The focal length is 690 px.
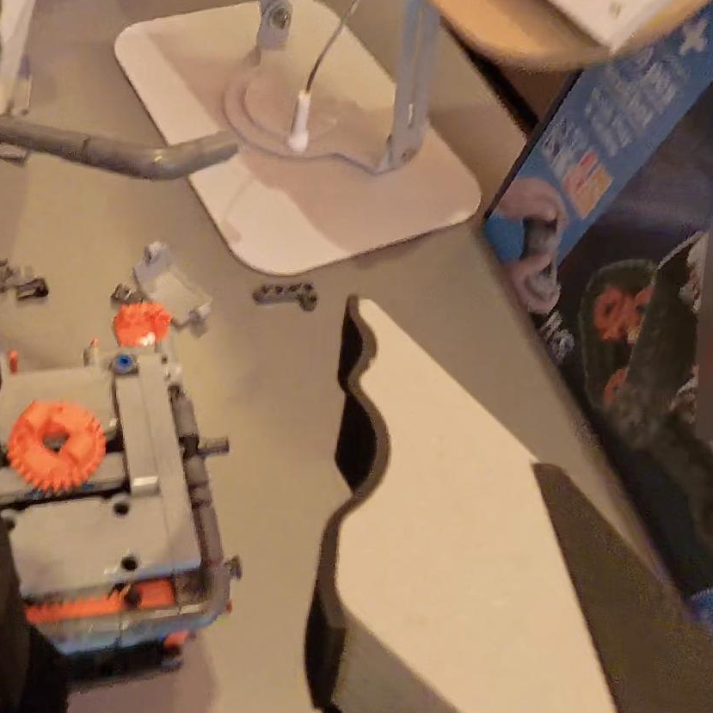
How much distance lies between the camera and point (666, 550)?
1.178 feet

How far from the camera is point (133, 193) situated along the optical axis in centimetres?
38.2

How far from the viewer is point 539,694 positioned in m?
0.07

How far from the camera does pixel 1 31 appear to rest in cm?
17.3

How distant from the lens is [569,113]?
373 millimetres

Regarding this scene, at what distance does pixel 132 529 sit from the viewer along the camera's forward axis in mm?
187

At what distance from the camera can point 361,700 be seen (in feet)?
0.24
